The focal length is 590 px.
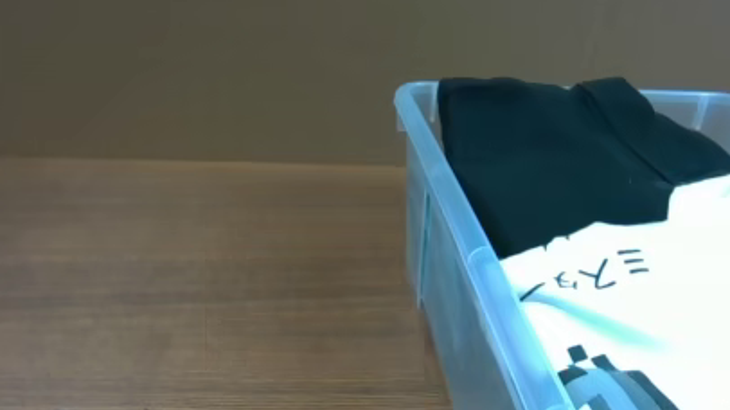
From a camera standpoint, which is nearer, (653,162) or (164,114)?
(653,162)

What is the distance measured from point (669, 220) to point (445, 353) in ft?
0.475

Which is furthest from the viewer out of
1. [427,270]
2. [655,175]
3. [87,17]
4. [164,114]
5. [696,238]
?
[164,114]

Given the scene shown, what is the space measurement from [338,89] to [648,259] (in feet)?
1.348

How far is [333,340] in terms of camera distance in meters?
0.375

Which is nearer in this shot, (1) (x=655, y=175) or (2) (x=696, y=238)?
(2) (x=696, y=238)

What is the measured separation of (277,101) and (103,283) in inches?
10.23

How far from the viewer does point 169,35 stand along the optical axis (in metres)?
0.567

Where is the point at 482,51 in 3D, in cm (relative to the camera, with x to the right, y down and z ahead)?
(11.6, -15.1, 58.3)

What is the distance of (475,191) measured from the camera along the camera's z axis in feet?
1.091

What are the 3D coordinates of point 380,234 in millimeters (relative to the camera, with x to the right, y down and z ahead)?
(13, 26, 502)

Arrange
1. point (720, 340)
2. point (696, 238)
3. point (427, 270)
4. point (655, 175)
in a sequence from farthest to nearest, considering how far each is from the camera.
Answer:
point (427, 270)
point (655, 175)
point (696, 238)
point (720, 340)

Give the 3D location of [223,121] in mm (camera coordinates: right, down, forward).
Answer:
(-145, -85, 608)

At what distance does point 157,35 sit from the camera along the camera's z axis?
566mm

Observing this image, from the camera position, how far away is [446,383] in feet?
1.122

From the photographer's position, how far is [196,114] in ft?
1.978

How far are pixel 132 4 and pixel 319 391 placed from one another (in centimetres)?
41.3

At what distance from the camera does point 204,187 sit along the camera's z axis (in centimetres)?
56.7

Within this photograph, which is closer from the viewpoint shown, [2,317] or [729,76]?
[2,317]

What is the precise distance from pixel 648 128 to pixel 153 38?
44.4 cm

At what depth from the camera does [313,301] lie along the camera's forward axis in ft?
1.354

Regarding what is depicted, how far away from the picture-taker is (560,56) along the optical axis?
58.7cm

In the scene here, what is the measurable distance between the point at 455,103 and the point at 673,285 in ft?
0.672
